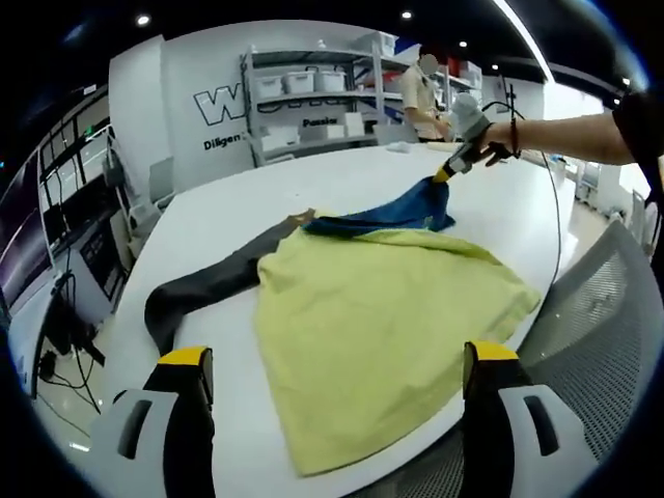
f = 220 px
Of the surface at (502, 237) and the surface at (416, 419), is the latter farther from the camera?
no

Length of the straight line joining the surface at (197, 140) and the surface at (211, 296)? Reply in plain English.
243.3 cm or so.

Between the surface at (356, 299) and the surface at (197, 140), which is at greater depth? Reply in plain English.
The surface at (197, 140) is the farther one.

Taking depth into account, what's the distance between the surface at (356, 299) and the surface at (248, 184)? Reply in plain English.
Somewhere around 84.4 cm.

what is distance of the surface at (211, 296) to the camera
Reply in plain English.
28.7 cm.

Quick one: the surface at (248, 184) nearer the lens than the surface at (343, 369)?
no

